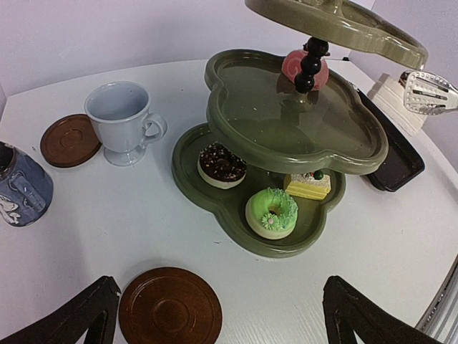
Is the pink cake at pixel (291, 64) to your left, gripper-wise?
No.
Is the brown coaster at pixel (70, 142) to your left, gripper-wise?
Yes.
Is the fingertip distance to the chocolate doughnut at pixel (222, 168) shorter than 10 cm?
No.
From the hand camera, give the pink cake at pixel (291, 64)'s vertical offset from the gripper centerline. Measure in centimetres.
8.6 cm up.
How much further along its pointing direction must the tool tip go to reach the level of the pink cake at pixel (291, 64), in centimetres?
26.8 cm.
What forward distance along the gripper's pointing direction separates the fingertips from the brown coaster at pixel (70, 142), in centimetres?
25.6 cm.
